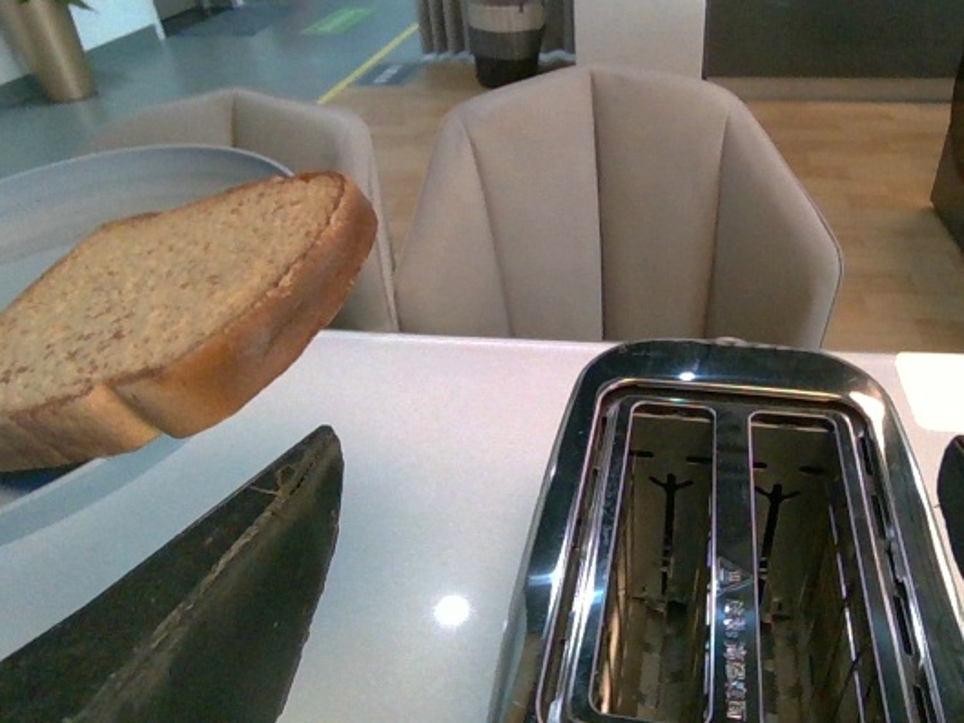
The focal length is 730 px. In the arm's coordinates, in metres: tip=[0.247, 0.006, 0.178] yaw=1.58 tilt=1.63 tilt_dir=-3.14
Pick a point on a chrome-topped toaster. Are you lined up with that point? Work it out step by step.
Chrome-topped toaster: pixel (724, 377)
Where the gripper would land, going straight down: below the image
Error right in the image ≈ 0.056 m
Error up in the image ≈ 0.211 m
Image right, in the arm's axes = (cos(yaw), sin(yaw)) = (cos(1.58), sin(1.58)) = (-0.009, 1.000)
Image up, in the arm's axes = (-sin(yaw), cos(yaw)) = (-1.000, -0.009)
Move = error right × image right + error up × image up = 0.056 × (-0.009, 1.000) + 0.211 × (-1.000, -0.009) = (-0.212, 0.054) m
Target = tip + move = (0.247, 0.006) + (-0.212, 0.054) = (0.035, 0.060) m
Distance to move = √((-0.212)² + 0.054²) = 0.219 m
Lined up (within 0.02 m)? 0.219 ≥ 0.02, so no
